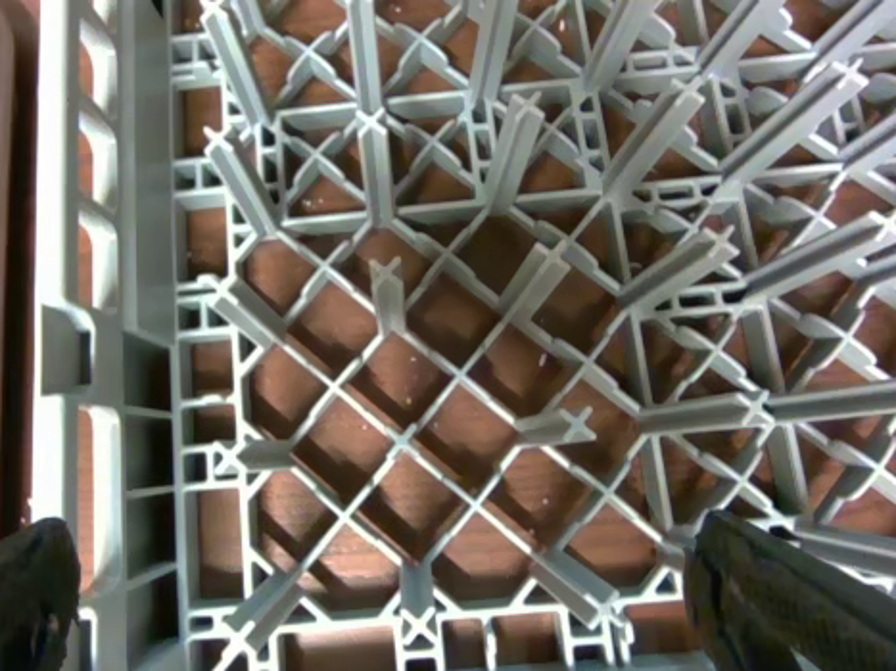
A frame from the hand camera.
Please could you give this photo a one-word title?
Rack
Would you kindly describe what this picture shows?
A grey plastic rack with upright pegs and a crisscross lattice base sits on a brown wood-look surface, with dark gripper fingertips at the lower corners.
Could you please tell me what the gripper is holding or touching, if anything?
The gripper doesn't appear to be holding anything.
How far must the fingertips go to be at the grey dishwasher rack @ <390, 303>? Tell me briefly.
Looks like 5.3 inches.
